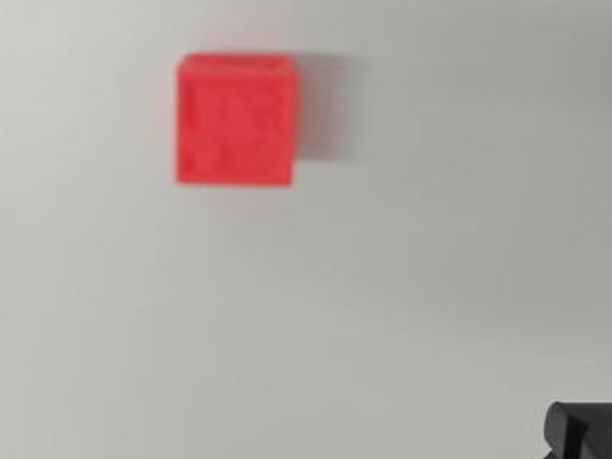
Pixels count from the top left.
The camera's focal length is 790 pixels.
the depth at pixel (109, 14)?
38.6 centimeters
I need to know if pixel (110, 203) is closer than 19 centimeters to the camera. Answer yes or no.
No
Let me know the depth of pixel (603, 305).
45.1 centimeters
